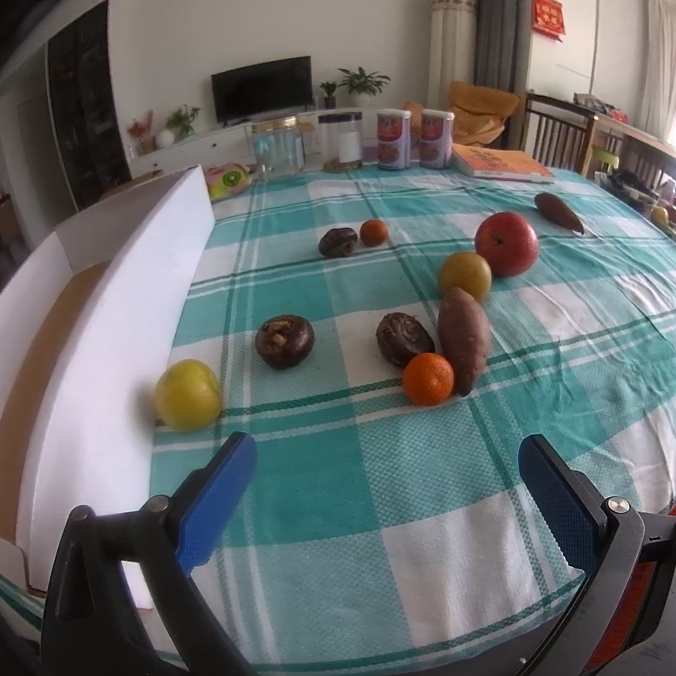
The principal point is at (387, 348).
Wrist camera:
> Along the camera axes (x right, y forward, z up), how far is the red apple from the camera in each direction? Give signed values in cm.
(11.6, 28.1, 9.7)
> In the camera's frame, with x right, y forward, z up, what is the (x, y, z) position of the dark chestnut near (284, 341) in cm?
(-7.2, 22.0, 0.2)
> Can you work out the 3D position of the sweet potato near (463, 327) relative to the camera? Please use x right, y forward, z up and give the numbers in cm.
(5.4, 22.0, 1.2)
